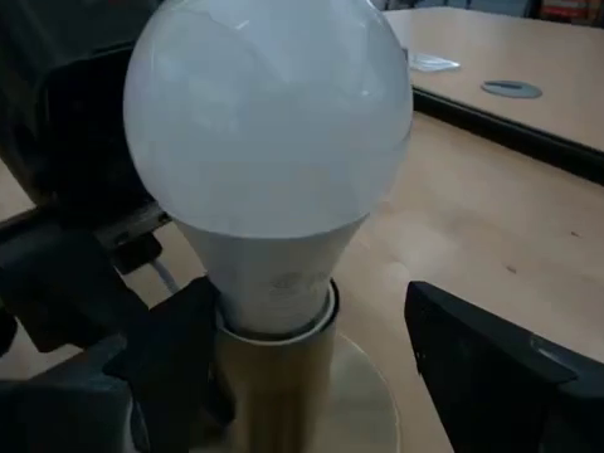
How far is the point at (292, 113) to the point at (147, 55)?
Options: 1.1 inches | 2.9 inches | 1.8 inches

1.1 inches

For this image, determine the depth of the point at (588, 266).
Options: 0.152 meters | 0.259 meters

0.259 meters

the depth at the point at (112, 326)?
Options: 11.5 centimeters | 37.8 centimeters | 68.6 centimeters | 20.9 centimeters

11.5 centimeters

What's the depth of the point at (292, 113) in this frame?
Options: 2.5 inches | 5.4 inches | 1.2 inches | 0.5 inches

2.5 inches

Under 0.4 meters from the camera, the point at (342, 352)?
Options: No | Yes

Yes

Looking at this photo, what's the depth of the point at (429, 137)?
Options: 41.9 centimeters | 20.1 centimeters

41.9 centimeters

